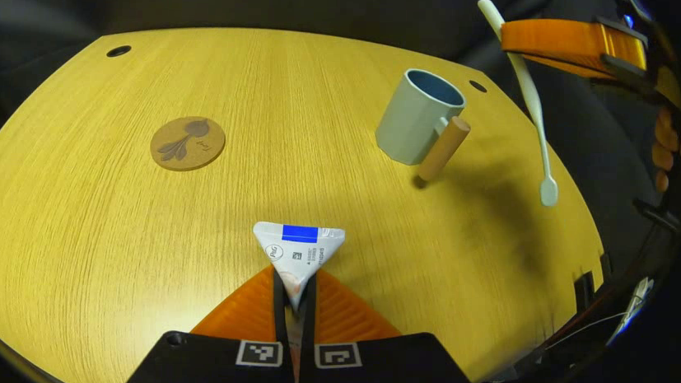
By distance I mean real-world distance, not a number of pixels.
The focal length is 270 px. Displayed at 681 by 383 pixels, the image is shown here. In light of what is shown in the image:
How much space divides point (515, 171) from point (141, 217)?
508mm

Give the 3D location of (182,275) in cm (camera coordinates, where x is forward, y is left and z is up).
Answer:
(17.0, 11.9, -7.9)

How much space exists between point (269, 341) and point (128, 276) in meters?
0.16

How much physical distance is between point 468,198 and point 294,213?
0.21m

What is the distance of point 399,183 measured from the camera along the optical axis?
287mm

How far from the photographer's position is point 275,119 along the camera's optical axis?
29.7cm

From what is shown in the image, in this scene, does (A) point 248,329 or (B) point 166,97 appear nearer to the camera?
(A) point 248,329

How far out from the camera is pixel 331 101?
1.127 ft

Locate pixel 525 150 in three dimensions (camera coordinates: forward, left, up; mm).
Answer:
(431, -380, 79)

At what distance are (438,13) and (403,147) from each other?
517 millimetres

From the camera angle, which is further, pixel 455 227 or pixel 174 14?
pixel 174 14

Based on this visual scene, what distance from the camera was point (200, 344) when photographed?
0.07 m

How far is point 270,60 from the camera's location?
1.245 feet

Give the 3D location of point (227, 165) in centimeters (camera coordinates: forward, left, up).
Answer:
(24.1, 11.1, 2.8)

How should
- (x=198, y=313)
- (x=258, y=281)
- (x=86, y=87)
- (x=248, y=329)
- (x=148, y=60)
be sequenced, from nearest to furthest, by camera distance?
(x=248, y=329)
(x=258, y=281)
(x=198, y=313)
(x=86, y=87)
(x=148, y=60)

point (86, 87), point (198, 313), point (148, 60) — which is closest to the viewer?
point (198, 313)

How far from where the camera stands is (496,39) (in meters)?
0.54

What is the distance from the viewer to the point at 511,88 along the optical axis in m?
0.56

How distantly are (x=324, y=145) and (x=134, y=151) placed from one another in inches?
8.44

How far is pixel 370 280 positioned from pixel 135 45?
1.990ft

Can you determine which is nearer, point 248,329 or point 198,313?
point 248,329

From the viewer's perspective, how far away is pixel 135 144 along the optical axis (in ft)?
0.72

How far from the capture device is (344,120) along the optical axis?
326 mm
